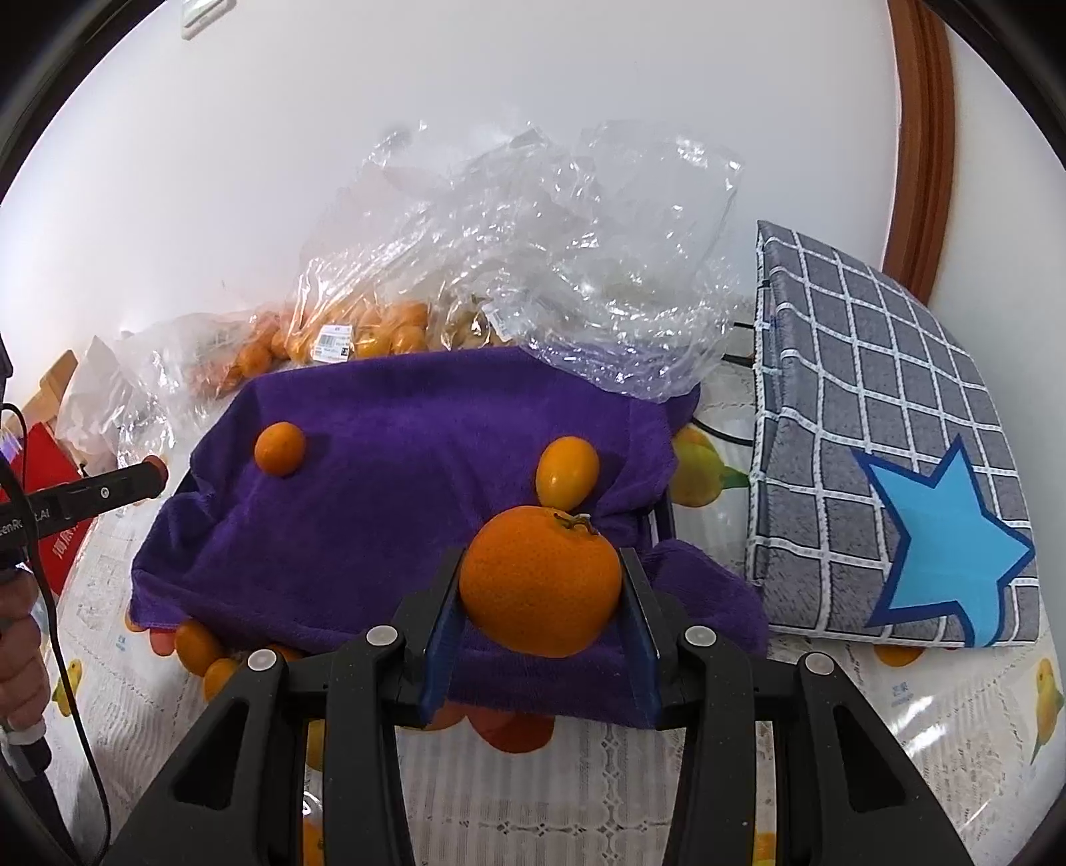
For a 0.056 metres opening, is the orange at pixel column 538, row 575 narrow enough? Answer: Yes
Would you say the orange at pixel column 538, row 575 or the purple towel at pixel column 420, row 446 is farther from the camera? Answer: The purple towel
